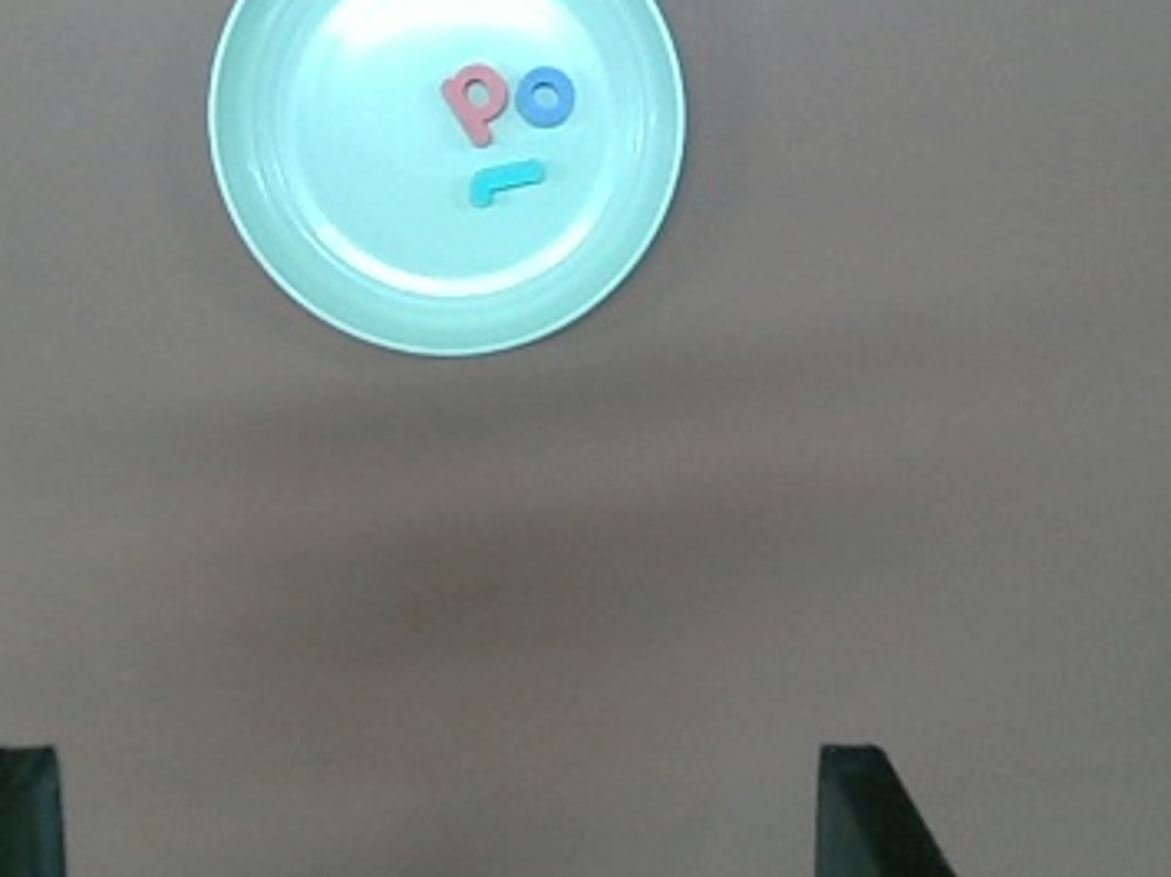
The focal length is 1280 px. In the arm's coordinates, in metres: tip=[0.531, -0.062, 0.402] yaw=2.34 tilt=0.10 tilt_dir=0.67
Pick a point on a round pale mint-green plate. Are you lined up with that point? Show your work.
Round pale mint-green plate: pixel (430, 225)
Spot straight below the gripper: (510, 266)
Gap right in the picture ≈ -0.034 m
Gap up in the picture ≈ 0.018 m
Picture right, in the arm's axes = (cos(yaw), sin(yaw)) = (cos(2.34), sin(2.34)) = (-0.696, 0.718)
Picture up, in the arm's axes = (-sin(yaw), cos(yaw)) = (-0.718, -0.696)
Move = gap right · picture right + gap up · picture up = -0.034 · (-0.696, 0.718) + 0.018 · (-0.718, -0.696) = (0.011, -0.037) m
New position = tip + move = (0.531, -0.062) + (0.011, -0.037) = (0.542, -0.099) m
Length of the move = √(0.011² + (-0.037)²) = 0.039 m
Lined up (within 0.02 m)? 0.039 ≥ 0.02, so no
